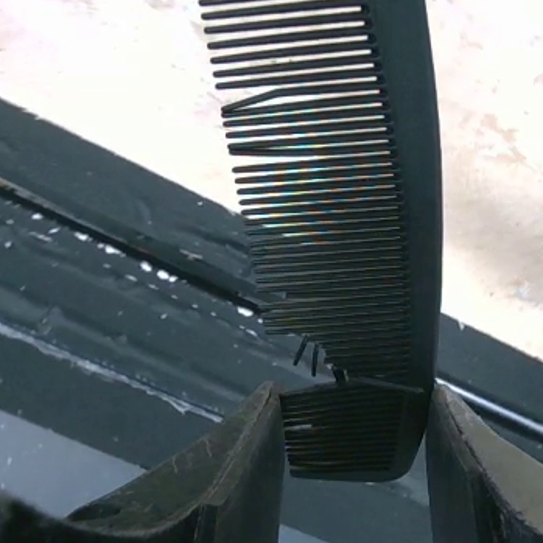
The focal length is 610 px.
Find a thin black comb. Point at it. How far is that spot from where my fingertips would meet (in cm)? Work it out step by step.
Where the fingertips would meet: pixel (356, 396), depth ≈ 14.9 cm
Thin black comb: pixel (316, 31), depth ≈ 9.6 cm
Ahead = object depth − fingertip depth = 9.6 − 14.9 = -5.3 cm
Right of the fingertips ≈ -0.6 cm
Down from the fingertips ≈ -6.4 cm
Straight-line distance = √(ahead² + right² + down²) = √((-5.3)² + (-0.6)² + (-6.4)²) = 8.3 cm
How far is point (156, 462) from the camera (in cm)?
32.8
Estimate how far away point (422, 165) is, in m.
0.11
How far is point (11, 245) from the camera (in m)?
0.28
